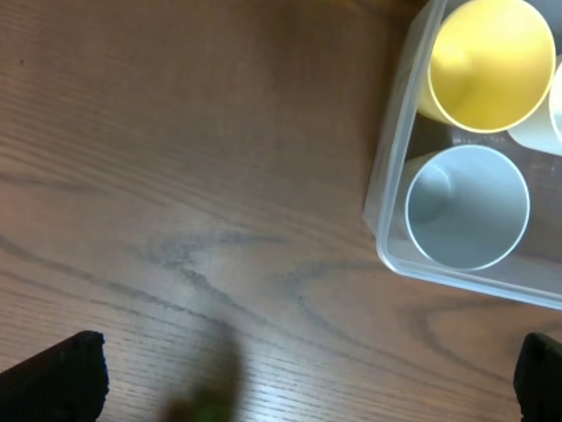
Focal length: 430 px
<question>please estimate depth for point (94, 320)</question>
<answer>I'd estimate 34.6 centimeters.</answer>
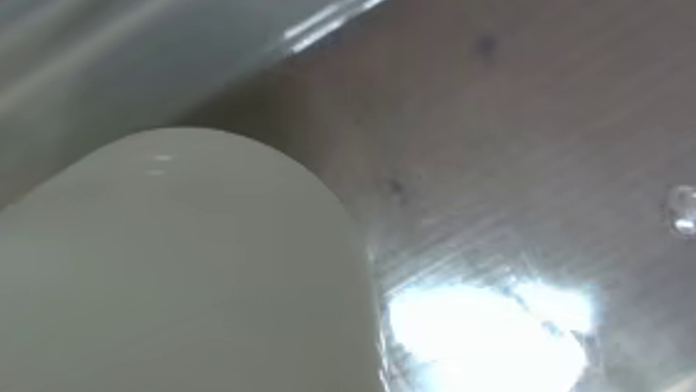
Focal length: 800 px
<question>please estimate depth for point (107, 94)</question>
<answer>I'd estimate 18.3 centimeters.</answer>
